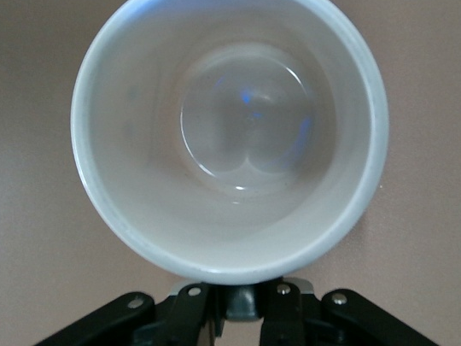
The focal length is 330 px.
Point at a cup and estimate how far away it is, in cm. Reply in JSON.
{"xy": [230, 119], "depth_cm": 17.7}
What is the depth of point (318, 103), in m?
0.168
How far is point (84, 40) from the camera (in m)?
0.193
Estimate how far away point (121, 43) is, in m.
0.115
